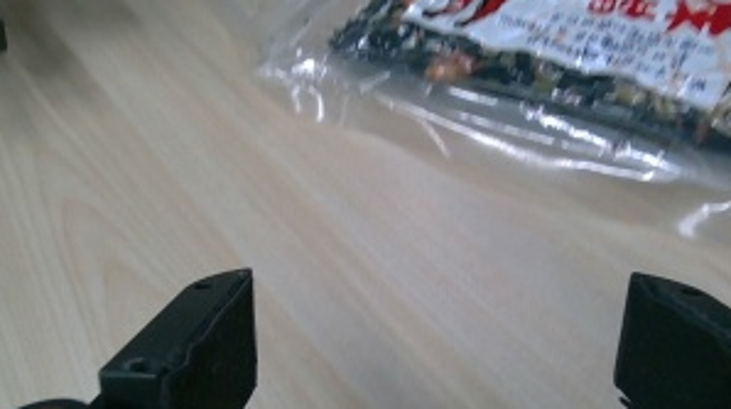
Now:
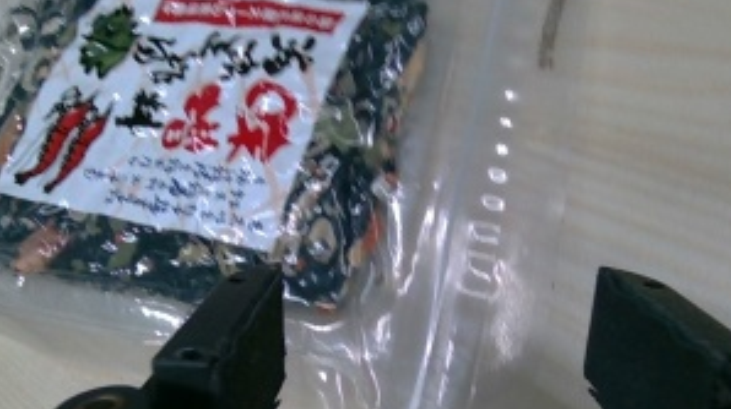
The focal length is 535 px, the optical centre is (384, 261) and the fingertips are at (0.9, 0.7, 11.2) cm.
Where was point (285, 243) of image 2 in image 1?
[726, 108]
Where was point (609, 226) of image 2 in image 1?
out of view
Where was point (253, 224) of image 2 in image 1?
[697, 83]
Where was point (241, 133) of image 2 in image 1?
[682, 12]
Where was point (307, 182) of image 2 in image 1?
out of view
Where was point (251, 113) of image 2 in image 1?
out of view
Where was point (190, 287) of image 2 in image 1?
[622, 120]
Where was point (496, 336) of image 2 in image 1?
out of view
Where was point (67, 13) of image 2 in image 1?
out of view
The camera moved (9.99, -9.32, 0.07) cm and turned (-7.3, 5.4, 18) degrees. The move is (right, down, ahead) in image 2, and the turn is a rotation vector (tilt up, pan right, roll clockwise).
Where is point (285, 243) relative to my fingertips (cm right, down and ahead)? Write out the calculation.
In image 1: (726, 108)
Lens distortion: small
With the camera's turn undone = (726, 108) rotated by (7.3, -5.4, -18) degrees = (603, -51)
Shift in x = 603 - 285 = 318 px
Pixels from centre = 603 - 384 = 219 px
Depth = (focal length × move right - pixels from centre × move ahead) / shift = (535 × 9.99 - 219 × 0.07) / 318 = (5344.65 - 15.33) / 318 = 5329.32 / 318 = 16.8 cm
Right of the camera = (x - centre x) × depth / focal length = (285 - 384) × 16.8 / 535 = -3.1 cm
Down from the camera = (y - centre y) × depth / focal length = (243 - 261) × 16.8 / 535 = -0.6 cm
From the fingertips = (right, down, depth) - fingertips = (-3.1, -0.6, 16.8) - (0.9, 0.7, 11.2) = (-4.0, -1.3, 5.6) cm
Between the fingers? no
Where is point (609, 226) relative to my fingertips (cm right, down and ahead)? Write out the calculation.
In image 1: out of view, so can't triangulate
Depth ≈ 14.9 cm
Right of the camera = (x - centre x) × depth / focal length = (609 - 384) × 14.9 / 535 = 6.3 cm
Down from the camera = (y - centre y) × depth / focal length = (226 - 261) × 14.9 / 535 = -1.0 cm
From the fingertips = (right, down, depth) - fingertips = (6.3, -1.0, 14.9) - (0.9, 0.7, 11.2) = (5.4, -1.7, 3.7) cm
Between the fingers? no
